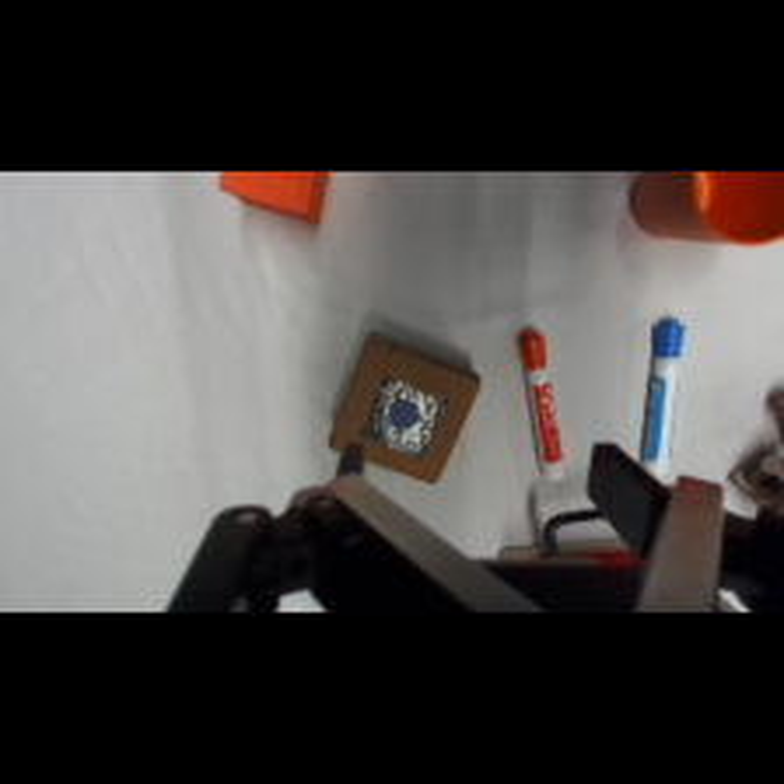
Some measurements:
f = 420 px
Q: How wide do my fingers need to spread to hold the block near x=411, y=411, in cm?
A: 8.7 cm
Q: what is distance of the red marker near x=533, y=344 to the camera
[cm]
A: 32.2 cm
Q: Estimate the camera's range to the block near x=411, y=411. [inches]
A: 12.1 in
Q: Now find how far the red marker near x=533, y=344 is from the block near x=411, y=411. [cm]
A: 10.7 cm
